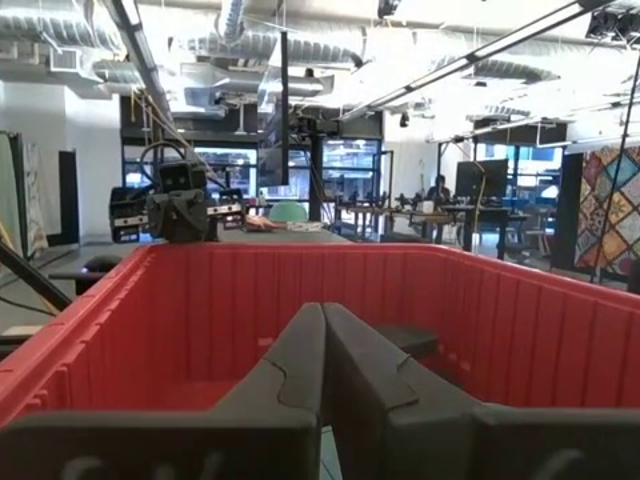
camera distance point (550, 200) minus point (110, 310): 5.73 m
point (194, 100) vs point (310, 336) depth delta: 5.60 m
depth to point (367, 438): 0.07 m
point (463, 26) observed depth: 4.59 m
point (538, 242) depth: 5.89 m
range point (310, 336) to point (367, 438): 0.02 m
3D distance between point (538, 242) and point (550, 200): 0.61 m
